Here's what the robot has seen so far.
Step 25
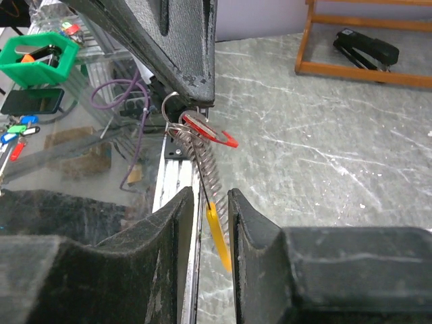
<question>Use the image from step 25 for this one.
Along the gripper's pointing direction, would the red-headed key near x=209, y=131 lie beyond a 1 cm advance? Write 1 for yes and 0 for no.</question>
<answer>1</answer>
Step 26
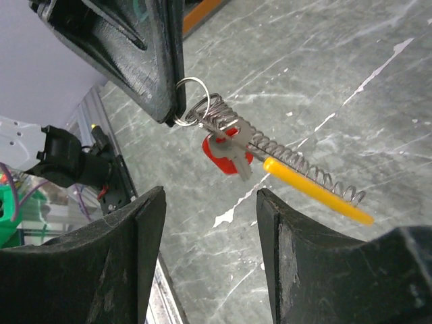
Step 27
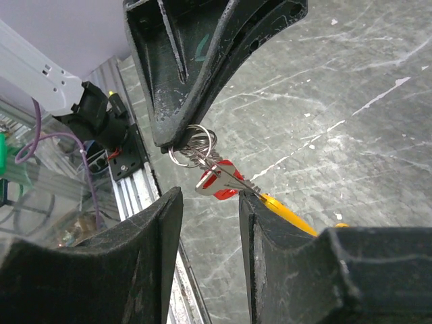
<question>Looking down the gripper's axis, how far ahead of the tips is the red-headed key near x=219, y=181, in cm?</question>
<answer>0.8 cm.</answer>
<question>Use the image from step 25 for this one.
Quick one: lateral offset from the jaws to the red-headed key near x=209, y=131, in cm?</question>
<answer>0.3 cm left.</answer>
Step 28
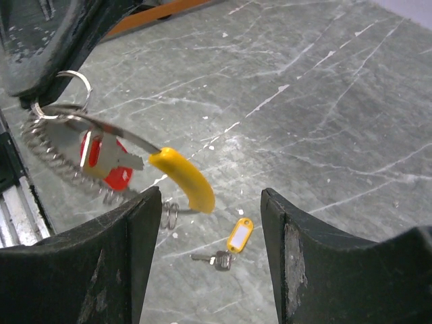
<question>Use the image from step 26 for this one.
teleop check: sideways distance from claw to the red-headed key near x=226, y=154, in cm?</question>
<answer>0.6 cm right.</answer>
